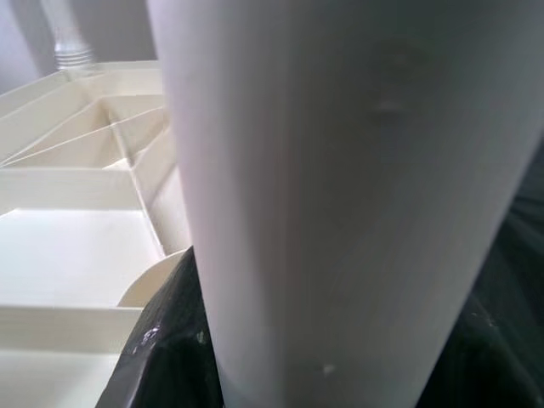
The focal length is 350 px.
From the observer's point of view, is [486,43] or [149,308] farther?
[149,308]

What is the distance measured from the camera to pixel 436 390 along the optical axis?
0.195 ft

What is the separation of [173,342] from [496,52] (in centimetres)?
6.3

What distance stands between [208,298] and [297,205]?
0.022 m

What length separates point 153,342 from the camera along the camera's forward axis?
5.7cm

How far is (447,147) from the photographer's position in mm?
48

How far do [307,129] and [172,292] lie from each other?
40 millimetres

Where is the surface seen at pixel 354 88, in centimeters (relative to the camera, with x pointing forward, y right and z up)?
(4.4, 1.1, 1.4)

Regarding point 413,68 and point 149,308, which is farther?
point 149,308

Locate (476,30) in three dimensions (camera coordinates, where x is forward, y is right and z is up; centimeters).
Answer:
(4.0, 2.3, 1.9)

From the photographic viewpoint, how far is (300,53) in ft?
0.143

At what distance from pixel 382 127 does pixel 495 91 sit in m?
0.015

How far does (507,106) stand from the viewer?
0.046 m

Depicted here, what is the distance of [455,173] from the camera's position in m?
0.050

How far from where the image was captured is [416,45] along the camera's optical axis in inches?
1.63

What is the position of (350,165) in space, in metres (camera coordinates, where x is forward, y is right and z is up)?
(0.049, 0.011, 0.005)

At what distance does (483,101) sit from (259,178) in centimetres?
3.2

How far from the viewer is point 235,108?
4.8 cm

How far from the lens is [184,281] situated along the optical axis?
6.6 centimetres

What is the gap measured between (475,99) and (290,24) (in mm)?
26
